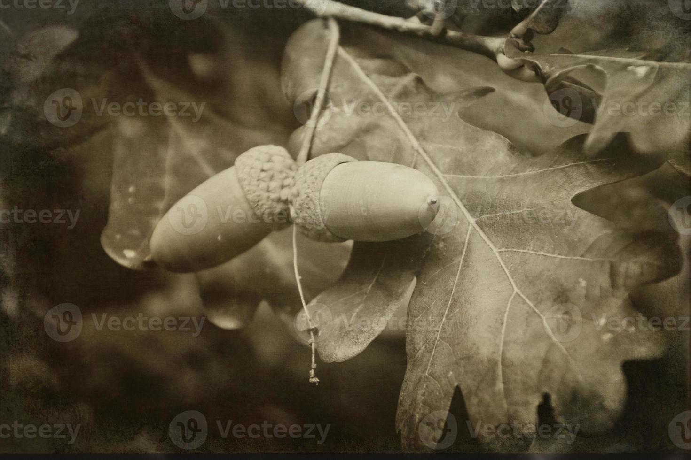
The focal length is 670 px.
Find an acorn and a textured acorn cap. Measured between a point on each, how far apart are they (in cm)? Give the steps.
Acorn: pixel (361, 200), depth ~ 12.3 cm
Textured acorn cap: pixel (311, 196), depth ~ 12.7 cm
Difference across the image ~ 1.0 cm
Depth difference = 12.7 - 12.3 = 0.4 cm
Distance = sqrt(difference across the image**2 + depth difference**2) = sqrt(1.0**2 + 0.4**2) = 1.1 cm
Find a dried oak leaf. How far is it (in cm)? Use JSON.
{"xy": [486, 242], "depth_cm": 13.0}
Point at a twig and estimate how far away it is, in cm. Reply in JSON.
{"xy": [304, 158], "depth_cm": 13.3}
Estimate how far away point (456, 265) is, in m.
0.130
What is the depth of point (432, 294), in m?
0.131
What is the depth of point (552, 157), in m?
0.131
